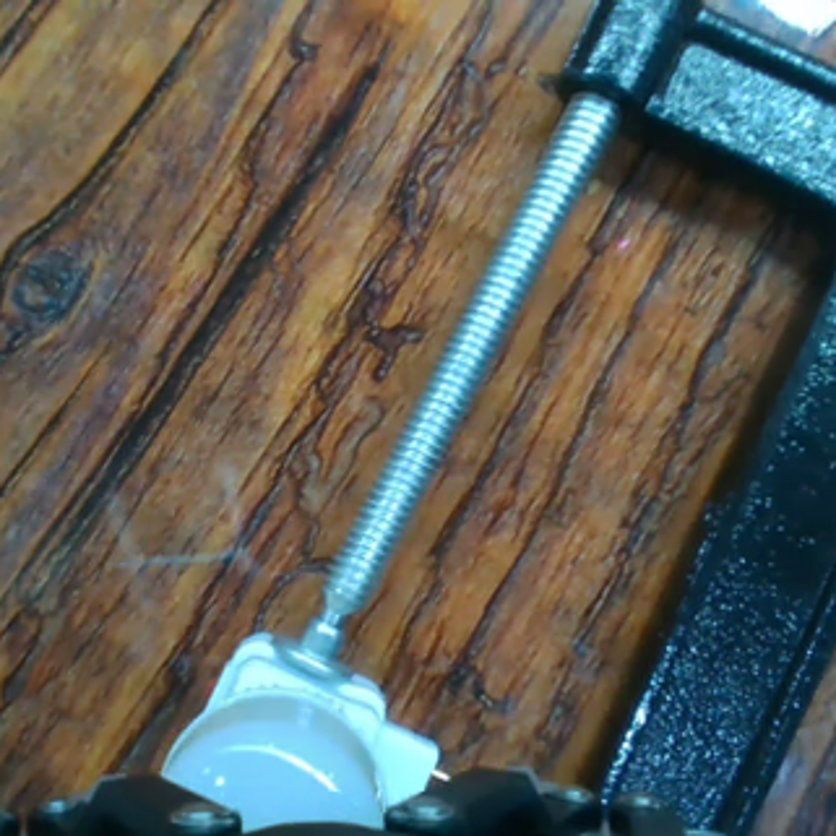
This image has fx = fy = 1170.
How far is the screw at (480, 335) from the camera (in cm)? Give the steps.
Real span ≈ 17.1 cm
Endpoints: (318, 654), (600, 99)
Span in the image = √((600 − 318)² + (654 − 99)²) = 623 px
Depth = focal length × real span ÷ span in the image = 1170 × 17.1 ÷ 623 = 32.1 cm
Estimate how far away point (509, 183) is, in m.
0.35
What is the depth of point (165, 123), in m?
0.35
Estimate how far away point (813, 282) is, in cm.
34.3
